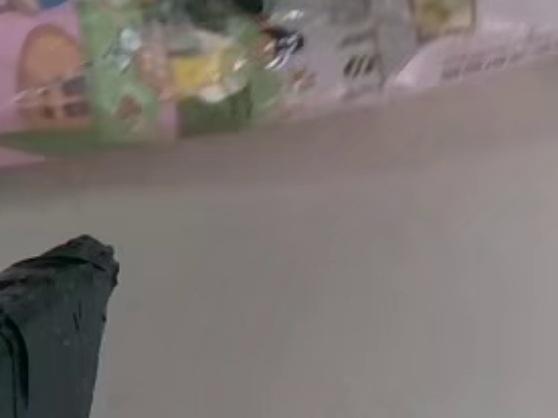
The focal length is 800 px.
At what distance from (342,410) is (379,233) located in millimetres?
61

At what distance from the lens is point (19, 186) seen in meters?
0.26

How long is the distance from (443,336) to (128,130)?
4.49 inches

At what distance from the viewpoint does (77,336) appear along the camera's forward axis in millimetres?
89

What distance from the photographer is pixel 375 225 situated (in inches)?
10.31

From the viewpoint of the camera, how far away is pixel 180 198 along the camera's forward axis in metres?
0.26

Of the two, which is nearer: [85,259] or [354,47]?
[85,259]

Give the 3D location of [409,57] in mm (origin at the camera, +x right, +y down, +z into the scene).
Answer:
(41, -47, 250)

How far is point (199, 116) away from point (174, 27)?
0.088ft

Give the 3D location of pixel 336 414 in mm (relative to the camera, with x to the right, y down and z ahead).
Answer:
(17, 59, 227)

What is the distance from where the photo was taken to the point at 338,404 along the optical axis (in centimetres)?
22.9

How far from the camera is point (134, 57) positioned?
0.753 ft

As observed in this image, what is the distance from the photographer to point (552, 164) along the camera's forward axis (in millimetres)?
283

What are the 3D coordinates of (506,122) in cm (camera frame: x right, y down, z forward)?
(8.4, -3.2, 29.1)

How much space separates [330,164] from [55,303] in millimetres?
198

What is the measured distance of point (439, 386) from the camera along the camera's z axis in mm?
234

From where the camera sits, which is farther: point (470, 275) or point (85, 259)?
point (470, 275)

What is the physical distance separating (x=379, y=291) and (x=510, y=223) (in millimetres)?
54

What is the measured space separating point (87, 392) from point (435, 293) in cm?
17.1

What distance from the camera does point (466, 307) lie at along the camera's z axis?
24.9 cm
